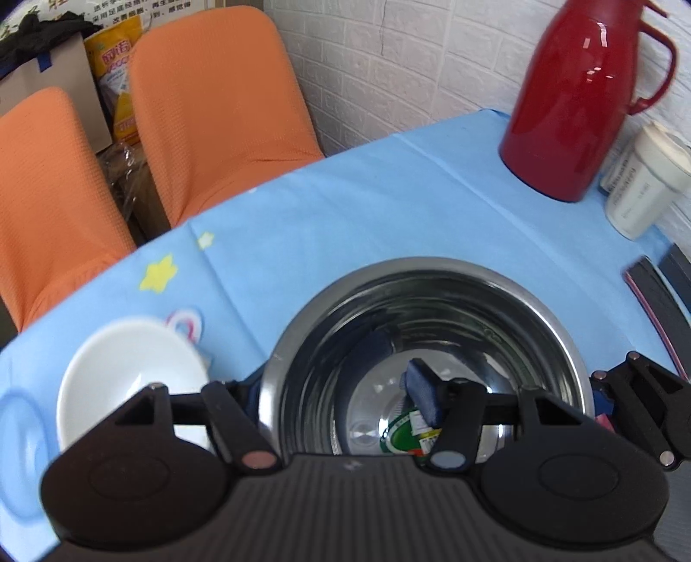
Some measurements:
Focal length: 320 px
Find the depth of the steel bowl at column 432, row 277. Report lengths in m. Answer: Depth: 0.143m.
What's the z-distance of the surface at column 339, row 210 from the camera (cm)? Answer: Roughly 28.6cm.
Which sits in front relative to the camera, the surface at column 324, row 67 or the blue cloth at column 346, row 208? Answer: The nearer one is the blue cloth at column 346, row 208.
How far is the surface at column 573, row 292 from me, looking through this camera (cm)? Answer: I'd say 25.3cm.
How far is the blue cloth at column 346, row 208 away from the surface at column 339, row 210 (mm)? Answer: Somewhere around 7mm.
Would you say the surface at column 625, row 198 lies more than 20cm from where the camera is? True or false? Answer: True
